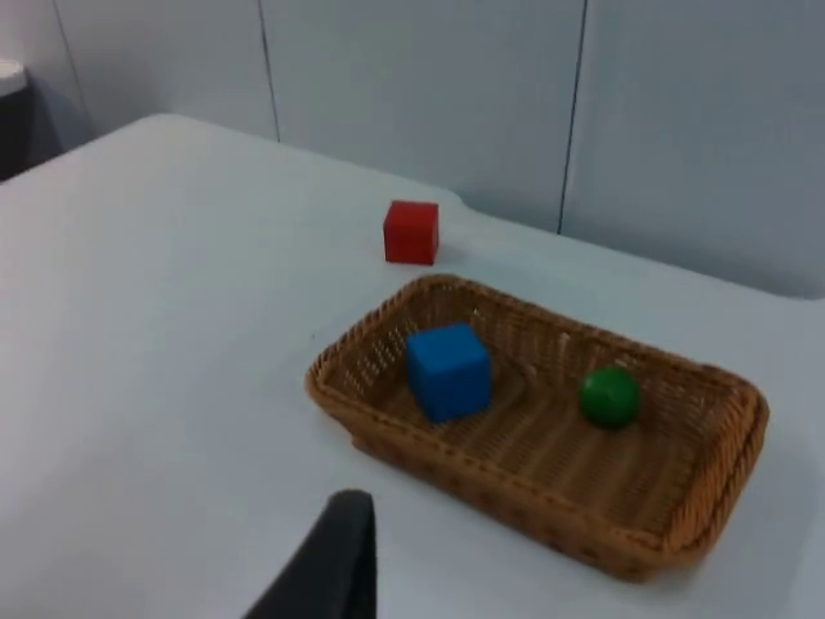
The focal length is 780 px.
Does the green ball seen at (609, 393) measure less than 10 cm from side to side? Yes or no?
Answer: yes
